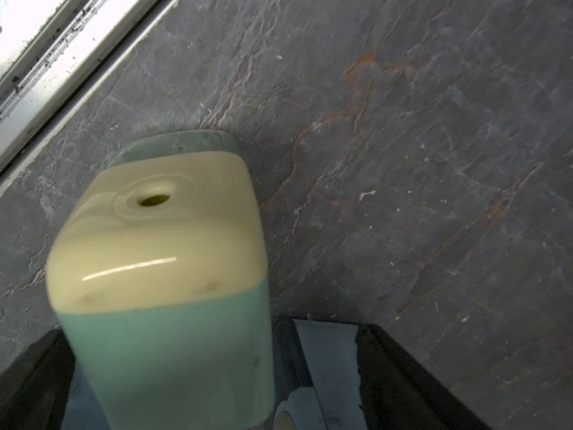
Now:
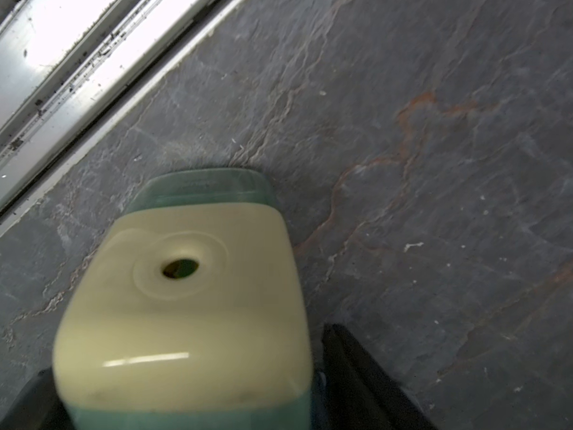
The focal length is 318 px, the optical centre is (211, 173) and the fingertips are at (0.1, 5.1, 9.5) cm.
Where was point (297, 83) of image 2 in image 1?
[256, 49]
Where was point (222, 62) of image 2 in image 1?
[187, 32]
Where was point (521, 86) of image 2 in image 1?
[447, 44]
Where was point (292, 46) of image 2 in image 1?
[249, 15]
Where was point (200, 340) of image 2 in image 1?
[172, 243]
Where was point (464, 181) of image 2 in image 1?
[406, 132]
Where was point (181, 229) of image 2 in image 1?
[155, 174]
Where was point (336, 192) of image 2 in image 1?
[297, 148]
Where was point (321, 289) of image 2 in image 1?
[289, 241]
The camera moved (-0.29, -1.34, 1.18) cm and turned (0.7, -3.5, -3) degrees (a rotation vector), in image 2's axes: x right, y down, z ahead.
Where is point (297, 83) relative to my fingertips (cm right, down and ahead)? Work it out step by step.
In image 1: (256, 49)
Lens distortion: small, but non-square pixels can throw off triangulation
Estimated depth ≈ 11.5 cm
Right of the camera ≈ 3.1 cm
Down from the camera ≈ -3.0 cm
From the fingertips = (right, down, depth) - fingertips = (3.1, -3.0, 11.5) - (0.1, 5.1, 9.5) = (3.0, -8.1, 2.0) cm
Between the fingers? no
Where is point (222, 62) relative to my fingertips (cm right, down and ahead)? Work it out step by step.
In image 1: (187, 32)
Lens distortion: small, but non-square pixels can throw off triangulation
Estimated depth ≈ 11.4 cm
Right of the camera ≈ 0.4 cm
Down from the camera ≈ -3.7 cm
From the fingertips = (right, down, depth) - fingertips = (0.4, -3.7, 11.4) - (0.1, 5.1, 9.5) = (0.3, -8.8, 1.9) cm
Between the fingers? no
